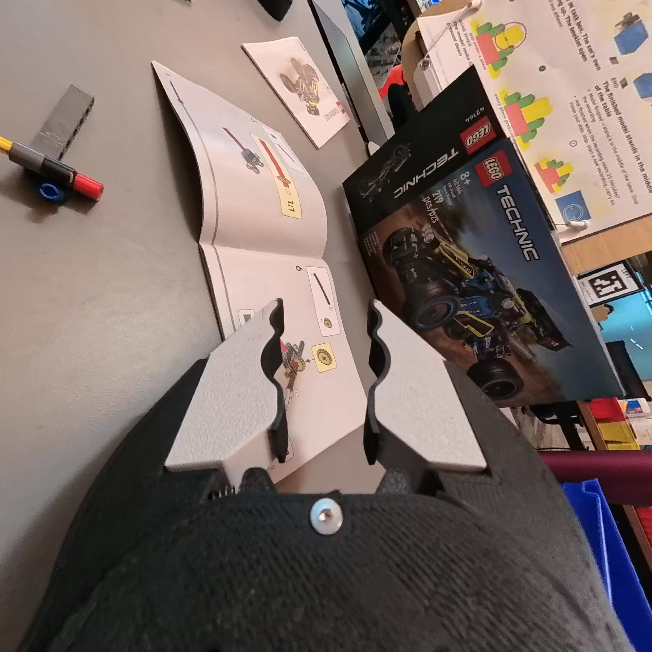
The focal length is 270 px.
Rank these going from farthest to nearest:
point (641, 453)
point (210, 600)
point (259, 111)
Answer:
point (641, 453), point (259, 111), point (210, 600)

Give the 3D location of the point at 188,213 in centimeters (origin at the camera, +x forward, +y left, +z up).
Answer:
(15.7, 7.9, 6.4)

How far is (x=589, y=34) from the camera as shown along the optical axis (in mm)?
275

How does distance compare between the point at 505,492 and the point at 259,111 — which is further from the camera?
the point at 259,111

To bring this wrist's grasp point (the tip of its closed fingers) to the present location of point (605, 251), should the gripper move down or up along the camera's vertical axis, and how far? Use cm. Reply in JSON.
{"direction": "up", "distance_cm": 6.0}

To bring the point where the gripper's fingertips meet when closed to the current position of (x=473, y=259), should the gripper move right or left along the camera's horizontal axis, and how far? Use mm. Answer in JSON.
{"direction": "right", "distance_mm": 117}

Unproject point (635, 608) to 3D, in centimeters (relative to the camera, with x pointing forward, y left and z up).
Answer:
(23.8, -26.9, -24.6)

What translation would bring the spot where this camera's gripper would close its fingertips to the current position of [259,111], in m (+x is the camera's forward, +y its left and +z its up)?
(0.085, 0.058, 0.173)

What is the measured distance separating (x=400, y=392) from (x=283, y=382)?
0.099m

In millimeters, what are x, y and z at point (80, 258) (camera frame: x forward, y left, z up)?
(114, 102, 28)

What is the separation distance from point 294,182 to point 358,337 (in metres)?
0.133

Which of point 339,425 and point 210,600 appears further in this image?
point 339,425

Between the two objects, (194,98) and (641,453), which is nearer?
(194,98)

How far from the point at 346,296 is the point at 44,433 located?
199mm

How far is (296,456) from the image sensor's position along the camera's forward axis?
15.6 centimetres

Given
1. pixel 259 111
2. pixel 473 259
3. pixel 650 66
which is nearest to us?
pixel 473 259

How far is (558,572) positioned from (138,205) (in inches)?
7.56

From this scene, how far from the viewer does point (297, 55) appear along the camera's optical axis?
0.313 metres

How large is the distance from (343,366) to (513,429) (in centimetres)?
14.4

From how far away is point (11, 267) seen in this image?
0.099m

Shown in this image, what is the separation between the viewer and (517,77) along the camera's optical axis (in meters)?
0.290

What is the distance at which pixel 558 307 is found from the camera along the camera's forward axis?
7.40 inches

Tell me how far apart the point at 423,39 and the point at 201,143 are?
0.307 m

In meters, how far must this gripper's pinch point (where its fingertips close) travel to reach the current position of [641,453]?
0.450

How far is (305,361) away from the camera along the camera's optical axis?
184 mm

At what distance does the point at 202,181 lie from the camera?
146 mm

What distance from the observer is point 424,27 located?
0.297 metres
